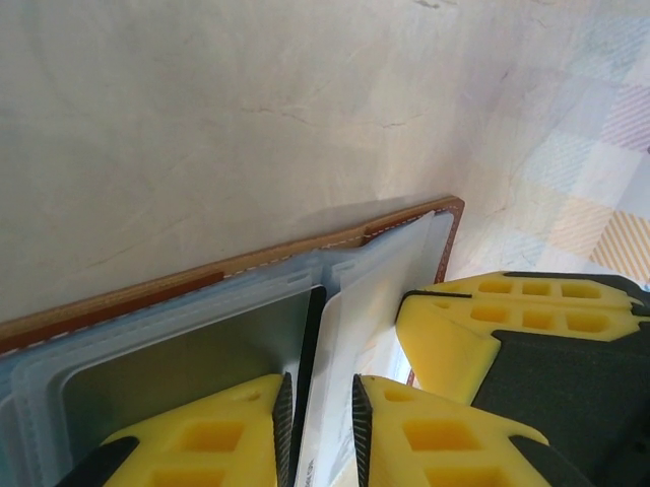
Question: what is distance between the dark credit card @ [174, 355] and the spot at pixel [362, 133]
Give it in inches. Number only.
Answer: 2.5

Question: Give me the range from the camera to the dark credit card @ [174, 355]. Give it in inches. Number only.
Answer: 2.9

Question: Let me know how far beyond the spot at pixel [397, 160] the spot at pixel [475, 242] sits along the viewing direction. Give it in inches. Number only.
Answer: 3.0

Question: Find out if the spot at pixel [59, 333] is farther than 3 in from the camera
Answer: nope

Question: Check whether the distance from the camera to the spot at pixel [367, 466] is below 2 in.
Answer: nope

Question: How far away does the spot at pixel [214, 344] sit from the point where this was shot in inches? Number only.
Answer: 3.1

